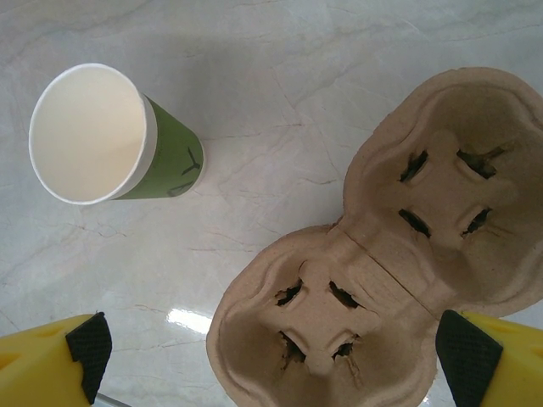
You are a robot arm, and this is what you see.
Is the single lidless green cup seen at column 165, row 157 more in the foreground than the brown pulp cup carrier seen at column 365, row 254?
Nope.

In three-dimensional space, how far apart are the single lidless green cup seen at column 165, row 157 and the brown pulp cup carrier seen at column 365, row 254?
roughly 14.0 centimeters

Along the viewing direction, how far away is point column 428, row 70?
That's 25.3 centimeters.

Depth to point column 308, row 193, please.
About 27.3 centimeters from the camera.

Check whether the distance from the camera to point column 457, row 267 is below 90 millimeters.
Nope.

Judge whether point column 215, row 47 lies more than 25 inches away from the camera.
Nope.

